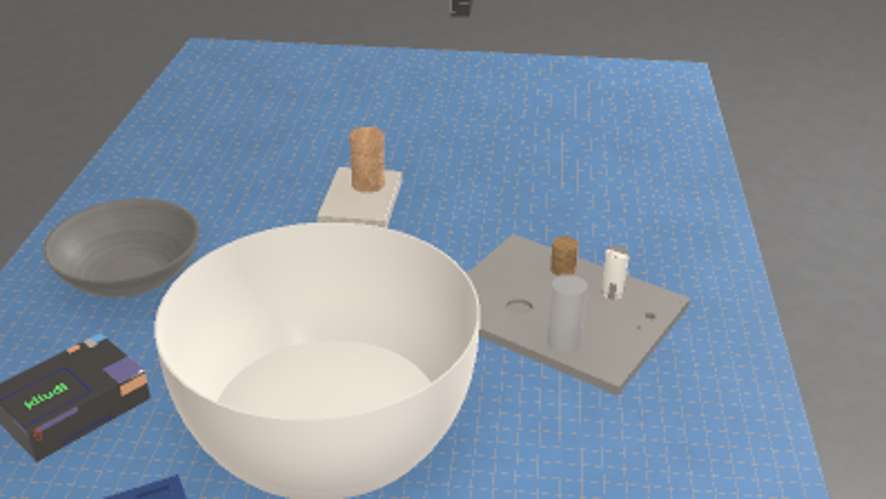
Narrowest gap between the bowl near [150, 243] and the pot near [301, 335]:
9.9 cm
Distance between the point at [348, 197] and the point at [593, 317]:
31.9 cm
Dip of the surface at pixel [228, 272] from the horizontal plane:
86 degrees
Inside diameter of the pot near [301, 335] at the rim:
24.5 cm
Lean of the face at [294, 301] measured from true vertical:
20 degrees
